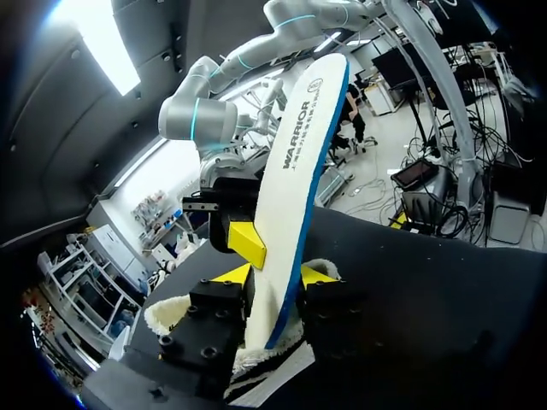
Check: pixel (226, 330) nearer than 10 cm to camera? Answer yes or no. yes
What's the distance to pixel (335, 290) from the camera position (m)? It's about 0.079 m away.
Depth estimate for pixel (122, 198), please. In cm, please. Around 340.2 cm.
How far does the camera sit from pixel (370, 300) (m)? Pixel (370, 300) sits about 0.133 m away.
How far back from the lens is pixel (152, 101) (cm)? It's 290.6 cm away.
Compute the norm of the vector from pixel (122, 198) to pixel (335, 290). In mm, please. Roughly 5145 mm in a straight line.
